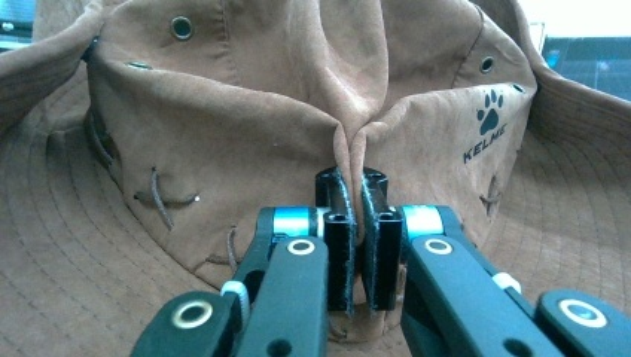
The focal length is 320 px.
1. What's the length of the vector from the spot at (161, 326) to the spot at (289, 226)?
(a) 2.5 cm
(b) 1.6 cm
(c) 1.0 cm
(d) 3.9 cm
(d)
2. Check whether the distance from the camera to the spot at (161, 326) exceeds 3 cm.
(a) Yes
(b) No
(a)
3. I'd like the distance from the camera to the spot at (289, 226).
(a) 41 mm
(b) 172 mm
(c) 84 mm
(c)
